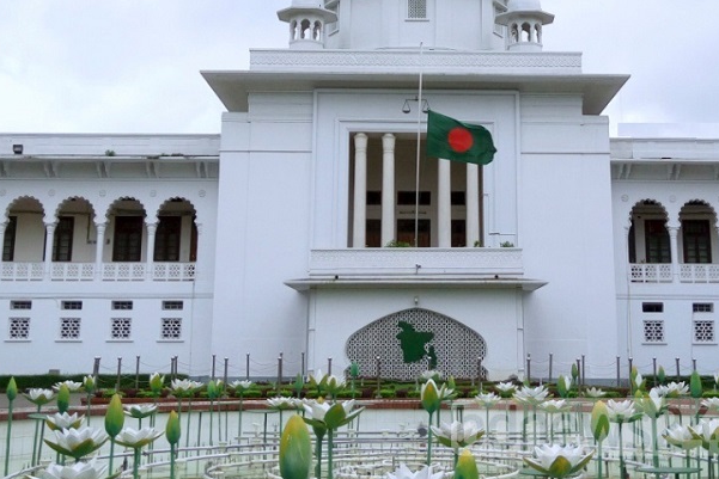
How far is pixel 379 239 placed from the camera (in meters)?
32.7

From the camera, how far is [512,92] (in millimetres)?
28766

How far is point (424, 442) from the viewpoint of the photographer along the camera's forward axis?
12.2 meters

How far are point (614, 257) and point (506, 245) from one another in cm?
529

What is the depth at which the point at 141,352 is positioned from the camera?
29931mm

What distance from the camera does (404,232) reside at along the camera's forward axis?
106ft

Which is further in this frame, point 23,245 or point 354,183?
point 23,245

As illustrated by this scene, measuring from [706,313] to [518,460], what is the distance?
21.5 metres

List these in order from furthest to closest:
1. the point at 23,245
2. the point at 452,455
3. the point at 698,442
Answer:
the point at 23,245, the point at 452,455, the point at 698,442

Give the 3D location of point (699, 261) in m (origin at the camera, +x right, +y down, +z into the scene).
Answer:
(11.24, 0.71, 33.04)

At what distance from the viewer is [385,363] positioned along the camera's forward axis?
2611 centimetres

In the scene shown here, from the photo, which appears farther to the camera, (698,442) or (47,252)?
(47,252)

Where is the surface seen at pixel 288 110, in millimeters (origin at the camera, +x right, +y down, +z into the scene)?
(-2041, -3743, 28844)

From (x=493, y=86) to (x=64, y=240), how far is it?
15.5 m

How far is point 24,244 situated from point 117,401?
2900 cm

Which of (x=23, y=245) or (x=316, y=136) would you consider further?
(x=23, y=245)

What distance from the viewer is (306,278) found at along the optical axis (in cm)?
2618

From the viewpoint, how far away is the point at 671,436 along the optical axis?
22.7ft

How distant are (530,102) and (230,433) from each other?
1654 centimetres

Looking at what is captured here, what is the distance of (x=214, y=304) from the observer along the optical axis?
2801cm

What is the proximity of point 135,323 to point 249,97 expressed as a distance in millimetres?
7606

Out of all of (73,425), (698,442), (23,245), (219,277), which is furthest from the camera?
(23,245)

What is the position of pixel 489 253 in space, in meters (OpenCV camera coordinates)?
(3.36, 0.36, 25.81)
